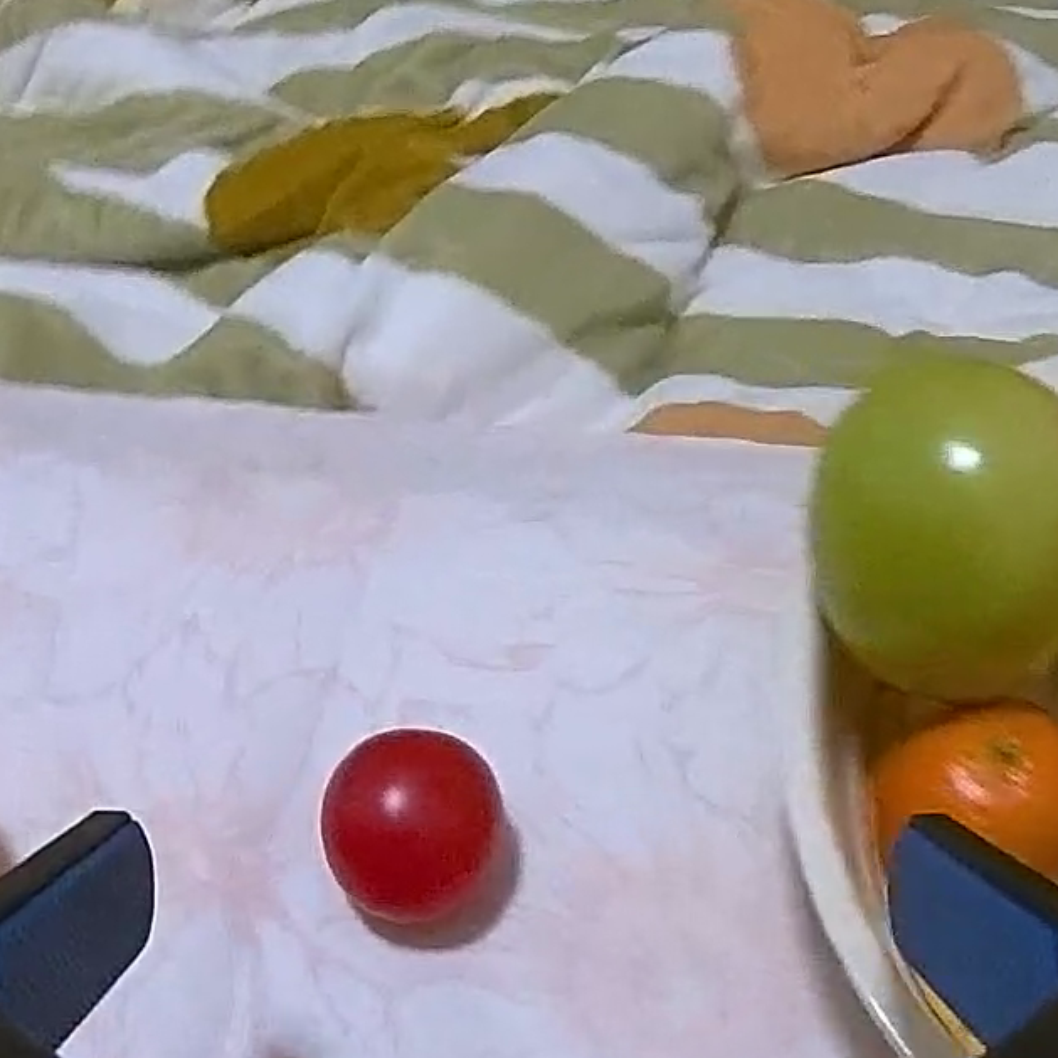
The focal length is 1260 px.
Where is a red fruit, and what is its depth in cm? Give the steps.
Position in the image: (412, 823)
Opposite edges: (412, 729), (412, 924)
Apparent span = 924 - 729 = 195 px
True span: about 3.3 cm
Distance from the camera = focal length * true span / apparent span = 1260 * 3.3 / 195 = 21.3 cm
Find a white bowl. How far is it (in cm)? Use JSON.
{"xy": [850, 927], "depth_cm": 17.3}
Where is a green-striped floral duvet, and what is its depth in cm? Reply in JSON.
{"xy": [412, 167], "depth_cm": 66.6}
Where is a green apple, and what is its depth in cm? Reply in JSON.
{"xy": [962, 527], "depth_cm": 18.5}
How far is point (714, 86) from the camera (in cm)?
70.3
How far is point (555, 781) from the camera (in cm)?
23.1
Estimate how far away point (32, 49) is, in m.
0.810
